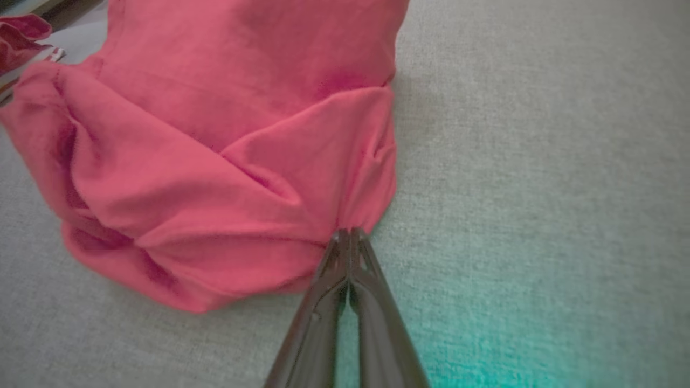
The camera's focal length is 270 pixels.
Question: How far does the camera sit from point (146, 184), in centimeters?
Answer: 8.4

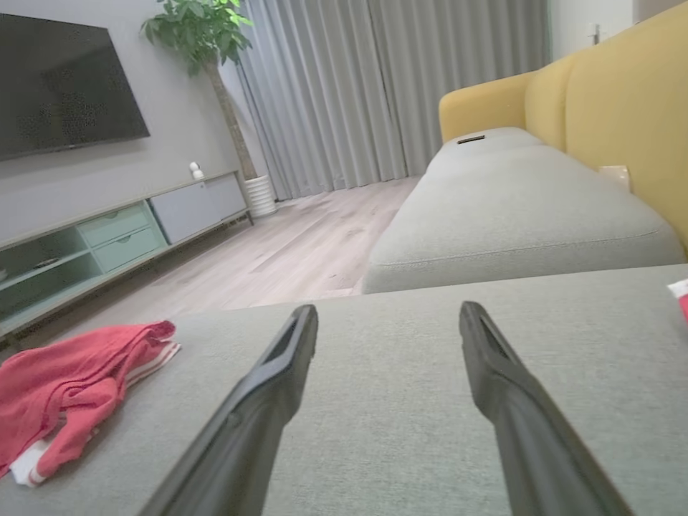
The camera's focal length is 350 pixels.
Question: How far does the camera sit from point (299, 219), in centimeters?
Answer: 304.7

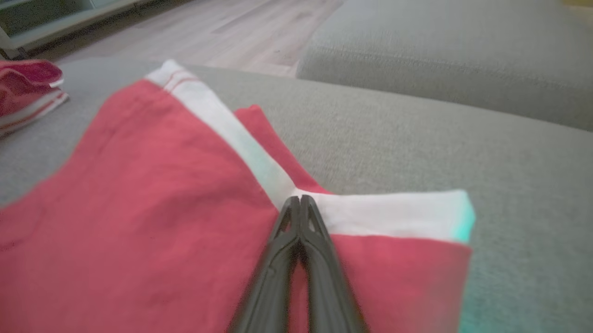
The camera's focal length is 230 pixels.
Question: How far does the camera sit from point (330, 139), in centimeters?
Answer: 16.2

